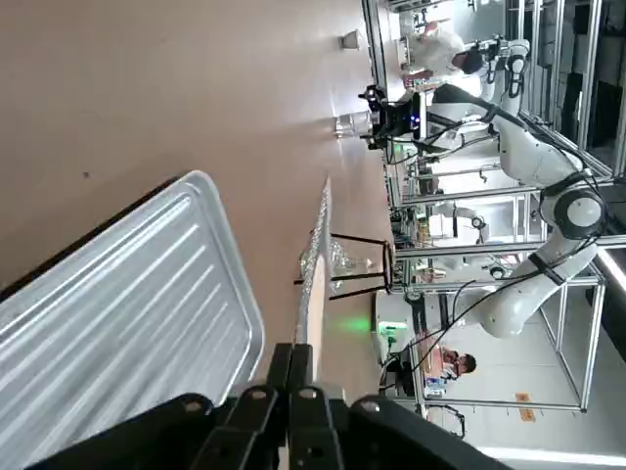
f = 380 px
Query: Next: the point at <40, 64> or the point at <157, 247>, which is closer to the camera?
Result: point at <40, 64>
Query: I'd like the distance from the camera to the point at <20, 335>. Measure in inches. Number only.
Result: 6.8
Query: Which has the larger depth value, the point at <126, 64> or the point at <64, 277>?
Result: point at <126, 64>
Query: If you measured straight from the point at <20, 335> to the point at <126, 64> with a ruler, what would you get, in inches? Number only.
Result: 7.3
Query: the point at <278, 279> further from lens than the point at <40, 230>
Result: Yep
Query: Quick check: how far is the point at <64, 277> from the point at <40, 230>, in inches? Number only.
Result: 1.0
